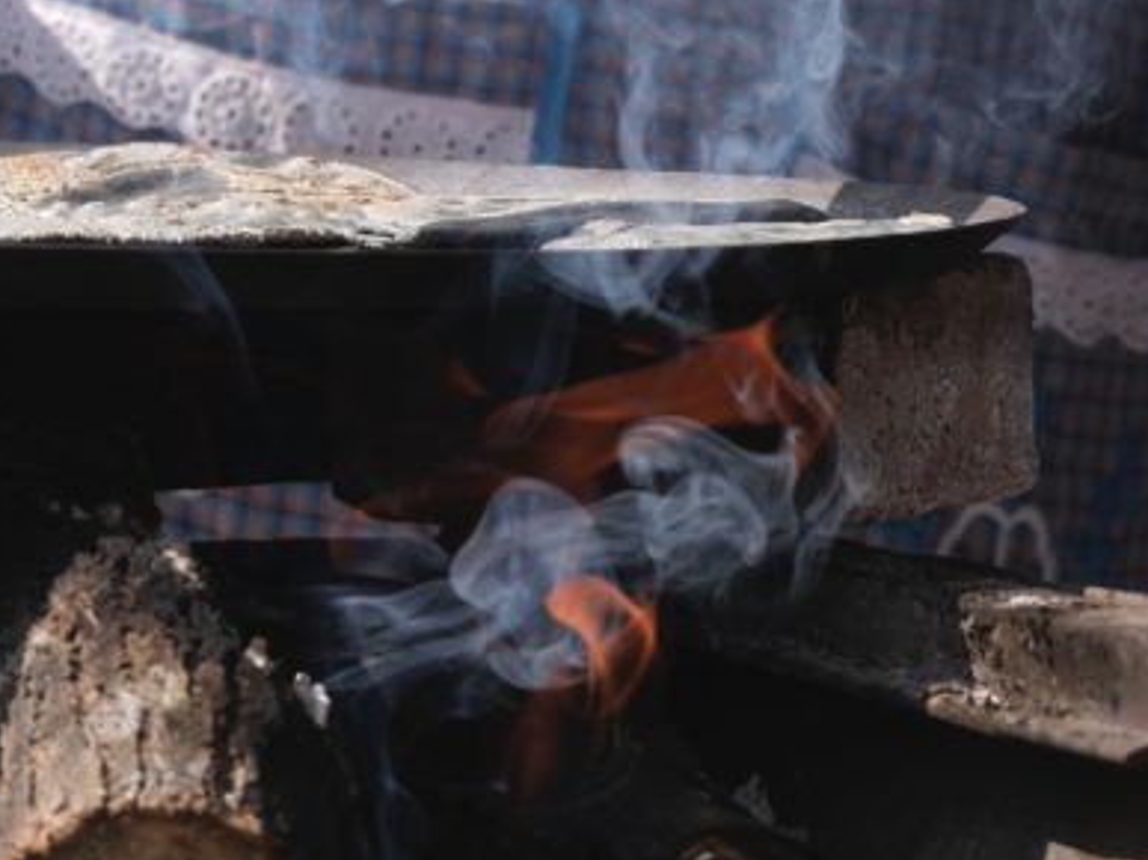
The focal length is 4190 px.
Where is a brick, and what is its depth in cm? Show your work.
Pixel: (938, 389)
Edge pixels: (903, 514), (977, 259)
Size in pixels = sqrt((977 - 903)^2 + (514 - 259)^2) = 266 px
Actual size ≈ 7.0 cm
Distance = focal length * actual size / size in pixels = 4190 * 7.0 / 266 = 110.3 cm
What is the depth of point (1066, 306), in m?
1.523
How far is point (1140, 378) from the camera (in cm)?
154.6
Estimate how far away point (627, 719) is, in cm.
110.8
